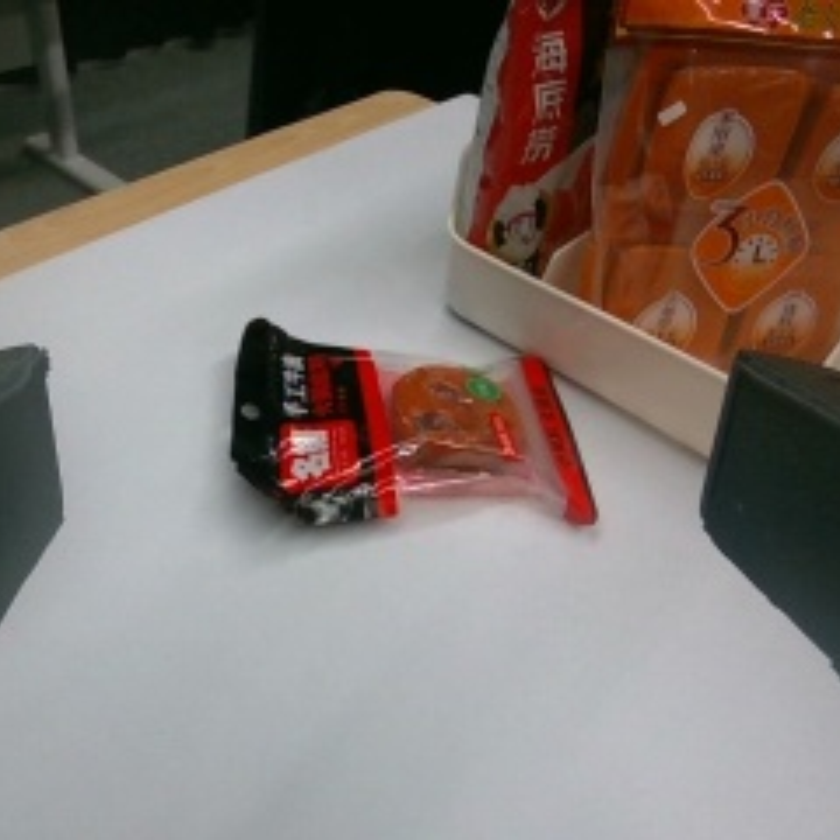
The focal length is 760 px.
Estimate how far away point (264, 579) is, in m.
0.29
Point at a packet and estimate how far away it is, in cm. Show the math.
Position in the image: (369, 428)
Edge pixels: (233, 414), (580, 463)
Size in pixels = √((580 − 233)² + (463 − 414)²) = 350 px
Real size ≈ 15.2 cm
Distance from the camera = focal length × real size / size in pixels = 760 × 15.2 / 350 = 33.0 cm
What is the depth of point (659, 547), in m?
0.32
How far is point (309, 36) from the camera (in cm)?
147.7
